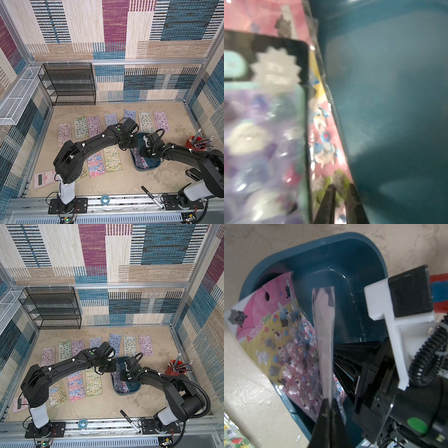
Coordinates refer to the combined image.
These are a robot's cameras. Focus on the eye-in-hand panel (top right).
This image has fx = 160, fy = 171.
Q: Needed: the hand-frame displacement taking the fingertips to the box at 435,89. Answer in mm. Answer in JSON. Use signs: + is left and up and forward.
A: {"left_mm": -46, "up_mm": 60, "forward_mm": 11}
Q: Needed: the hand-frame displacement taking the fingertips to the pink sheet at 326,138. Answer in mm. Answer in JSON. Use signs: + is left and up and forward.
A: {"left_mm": 10, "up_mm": 26, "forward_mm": 19}
